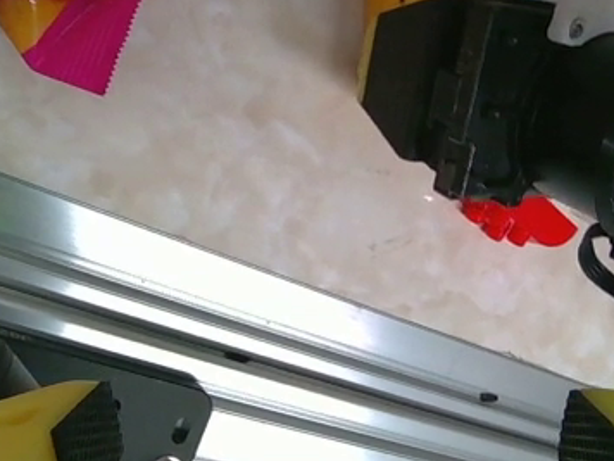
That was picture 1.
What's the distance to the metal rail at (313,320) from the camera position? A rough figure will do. 31 centimeters.
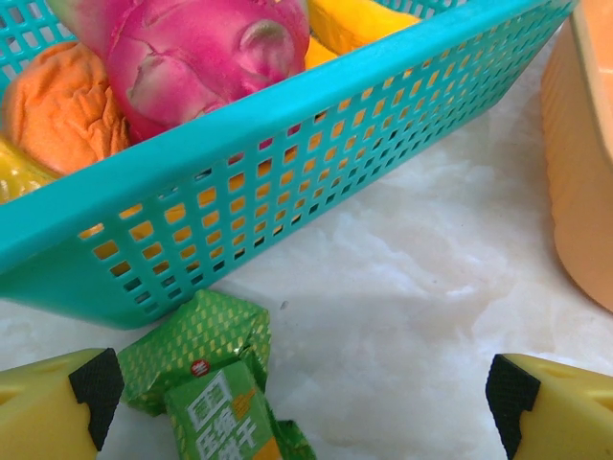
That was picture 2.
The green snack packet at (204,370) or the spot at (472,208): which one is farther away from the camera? The spot at (472,208).
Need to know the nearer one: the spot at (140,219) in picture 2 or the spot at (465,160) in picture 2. The spot at (140,219) in picture 2.
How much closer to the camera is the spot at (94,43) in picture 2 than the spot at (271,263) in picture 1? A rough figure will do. 12 centimeters.
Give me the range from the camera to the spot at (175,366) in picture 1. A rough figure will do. 29 centimeters.
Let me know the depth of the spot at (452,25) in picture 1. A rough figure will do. 22 centimeters.
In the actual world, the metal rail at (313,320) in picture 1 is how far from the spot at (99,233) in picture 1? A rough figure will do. 10 centimeters.
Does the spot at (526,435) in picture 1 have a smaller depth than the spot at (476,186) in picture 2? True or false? False.
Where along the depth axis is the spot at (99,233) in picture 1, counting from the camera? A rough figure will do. 27 centimeters.
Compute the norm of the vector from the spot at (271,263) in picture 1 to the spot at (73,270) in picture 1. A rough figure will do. 8 centimeters.
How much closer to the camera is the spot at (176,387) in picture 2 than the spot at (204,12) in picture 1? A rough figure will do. 13 centimeters.
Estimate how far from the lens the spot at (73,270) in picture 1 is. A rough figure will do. 27 centimeters.
